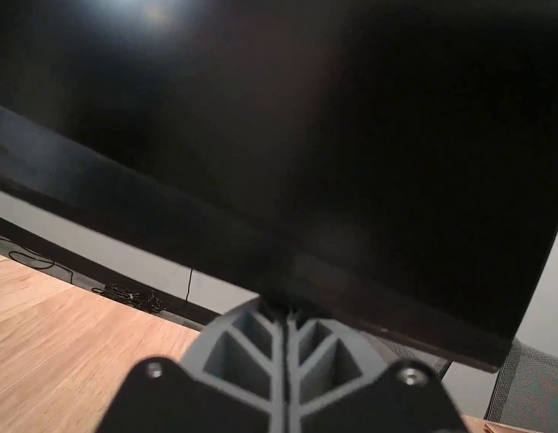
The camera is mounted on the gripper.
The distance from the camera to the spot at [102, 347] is 0.38 m.
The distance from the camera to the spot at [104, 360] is 0.36 m.
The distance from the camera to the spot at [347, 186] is 0.10 m.
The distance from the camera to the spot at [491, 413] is 0.64 m.
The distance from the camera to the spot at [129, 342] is 0.41 m.
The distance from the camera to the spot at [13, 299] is 0.38 m.
